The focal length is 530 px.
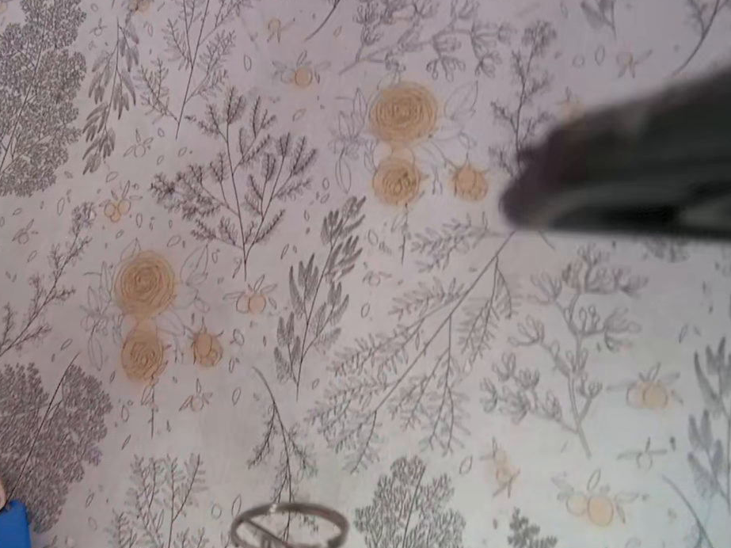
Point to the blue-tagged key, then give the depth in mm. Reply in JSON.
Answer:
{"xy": [6, 532], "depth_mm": 258}

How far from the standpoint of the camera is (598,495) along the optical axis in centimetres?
28.8

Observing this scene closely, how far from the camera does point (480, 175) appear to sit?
32.9cm

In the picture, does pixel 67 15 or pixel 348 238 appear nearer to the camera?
pixel 348 238

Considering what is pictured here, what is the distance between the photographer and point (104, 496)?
0.897 feet

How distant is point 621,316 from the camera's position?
0.310m

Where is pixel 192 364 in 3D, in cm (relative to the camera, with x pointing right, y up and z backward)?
(-10.1, -5.0, -29.4)

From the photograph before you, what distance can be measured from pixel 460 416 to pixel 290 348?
0.312 ft

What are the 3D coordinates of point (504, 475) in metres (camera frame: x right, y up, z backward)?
(0.065, -0.095, -0.287)

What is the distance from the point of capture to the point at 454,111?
338 mm

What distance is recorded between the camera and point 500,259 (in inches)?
12.45

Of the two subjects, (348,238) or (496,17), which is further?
(496,17)

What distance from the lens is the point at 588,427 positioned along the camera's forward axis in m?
0.296

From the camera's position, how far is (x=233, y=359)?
0.296m

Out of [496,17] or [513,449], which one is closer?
[513,449]

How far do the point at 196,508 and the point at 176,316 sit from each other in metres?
0.102

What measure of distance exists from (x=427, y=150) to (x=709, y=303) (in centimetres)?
15.6

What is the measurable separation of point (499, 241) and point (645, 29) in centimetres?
14.2
